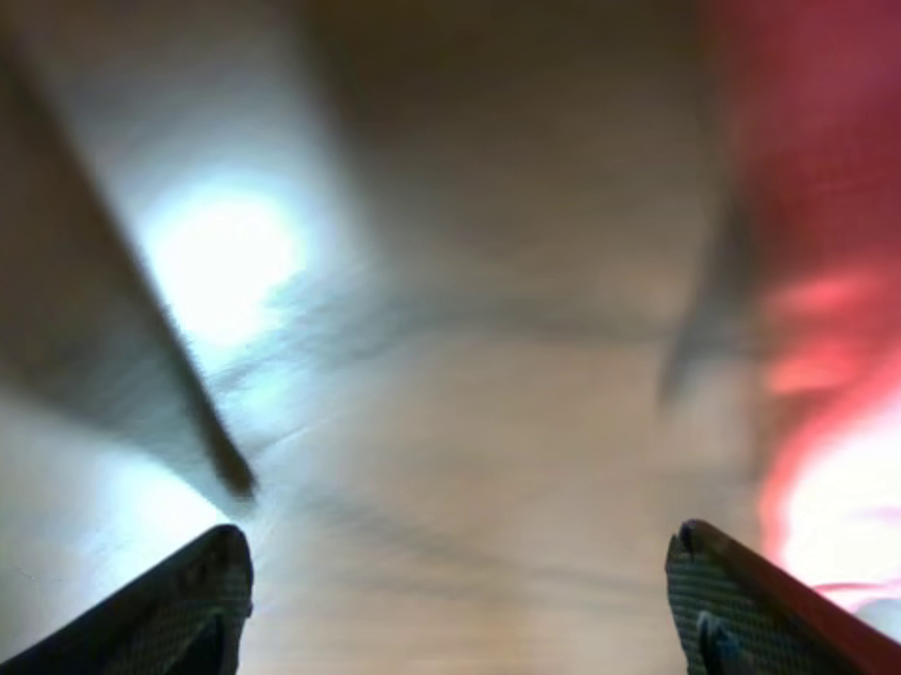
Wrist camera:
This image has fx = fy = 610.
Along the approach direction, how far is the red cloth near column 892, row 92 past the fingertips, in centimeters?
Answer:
0.6 centimeters
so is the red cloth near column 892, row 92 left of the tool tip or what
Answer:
nope
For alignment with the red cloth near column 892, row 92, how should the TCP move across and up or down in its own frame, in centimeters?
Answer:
5.2 centimeters right, 6.7 centimeters up
